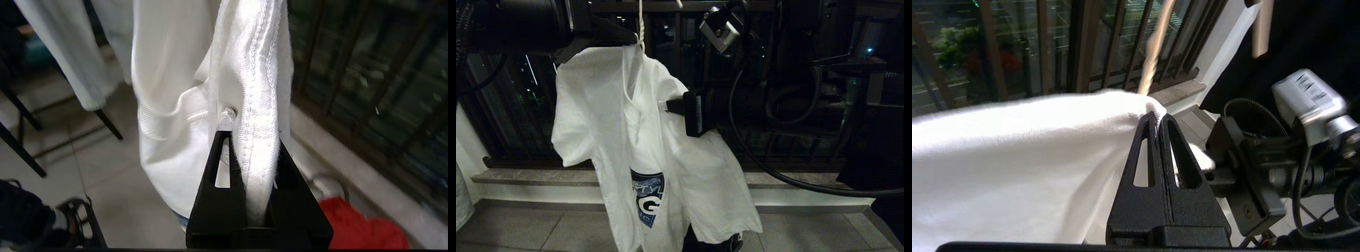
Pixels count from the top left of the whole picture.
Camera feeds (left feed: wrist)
Operator: Depth estimate for the red cloth at pixel (355,225), please. Measure in cm. Answer in JSON.
Robot: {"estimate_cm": 50.2}
Operator: depth of the surface at (373,187)
Measure in cm. Answer in JSON.
Robot: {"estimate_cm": 65.1}
Operator: Which sits closer to the camera, the surface at (363,141) or the surface at (371,237), in this frame? Answer in JSON.
Robot: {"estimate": "surface at (371,237)"}
Operator: Depth reading at the surface at (359,77)? Measure in cm. Answer in JSON.
Robot: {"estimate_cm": 66.3}
Operator: Which is further off, the surface at (338,16) or the surface at (341,82)? Answer in JSON.
Robot: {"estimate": "surface at (341,82)"}
